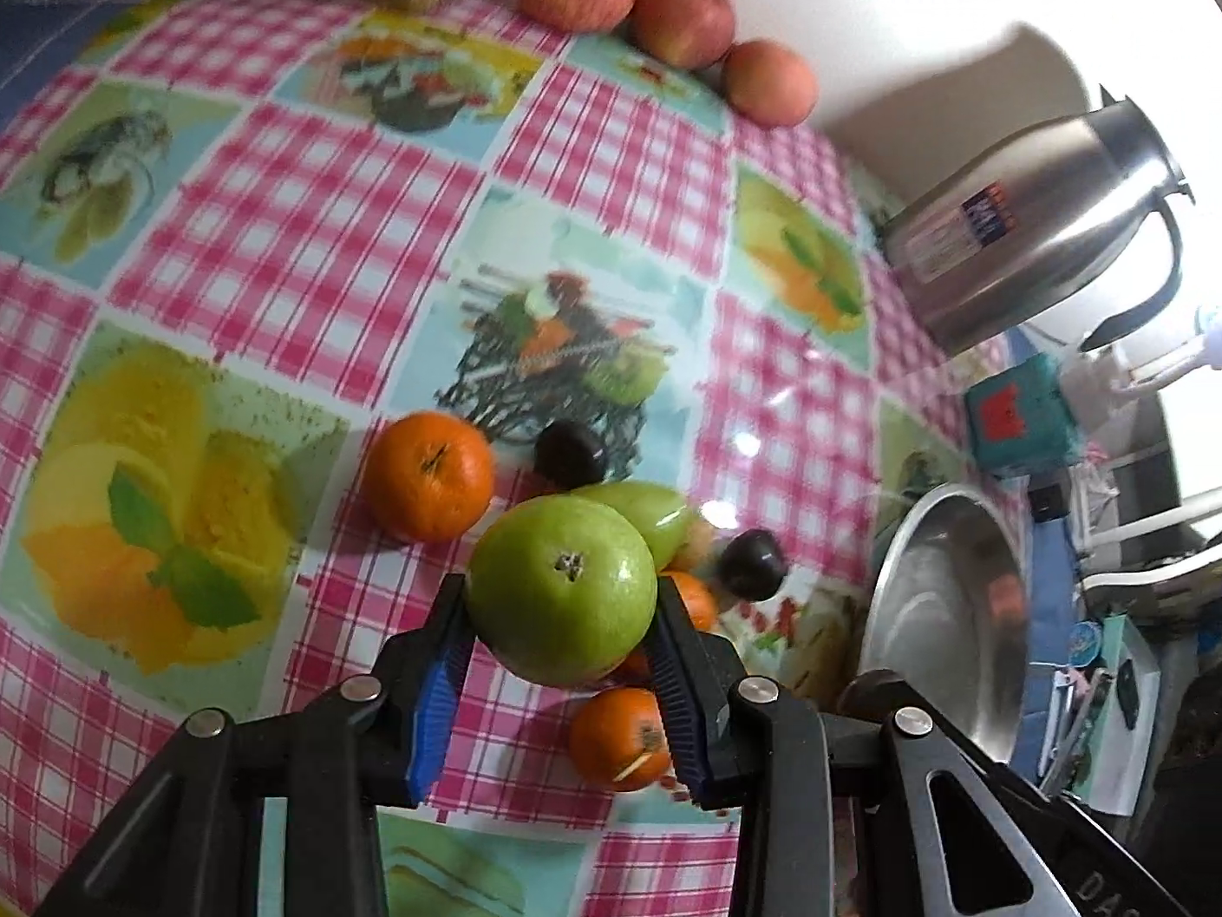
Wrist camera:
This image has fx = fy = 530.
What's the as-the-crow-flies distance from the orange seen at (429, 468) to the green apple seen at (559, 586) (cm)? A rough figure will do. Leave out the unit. 7
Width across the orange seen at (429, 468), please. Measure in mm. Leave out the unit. 39
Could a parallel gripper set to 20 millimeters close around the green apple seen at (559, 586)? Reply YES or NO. NO
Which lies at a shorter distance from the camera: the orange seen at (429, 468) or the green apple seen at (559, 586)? green apple
